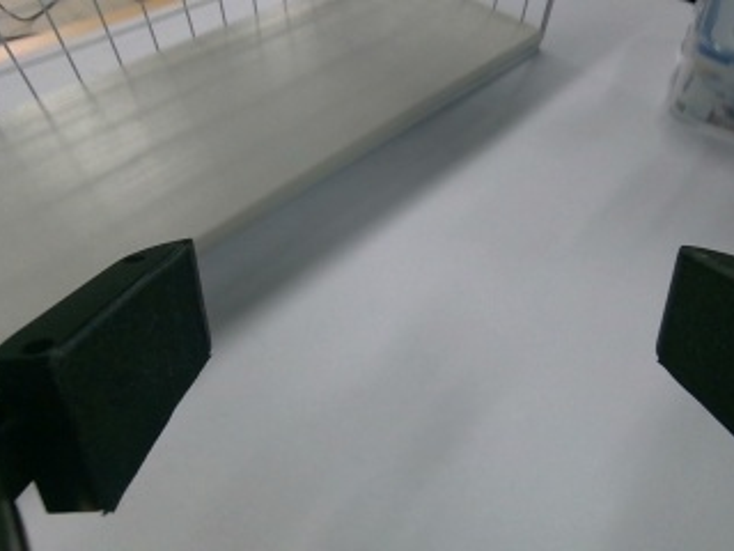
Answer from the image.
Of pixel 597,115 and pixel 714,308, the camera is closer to pixel 714,308.
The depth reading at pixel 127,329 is 73 millimetres.
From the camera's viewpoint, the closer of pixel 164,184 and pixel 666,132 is pixel 164,184.
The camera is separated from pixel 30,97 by 305 millimetres.
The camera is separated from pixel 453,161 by 283 millimetres.
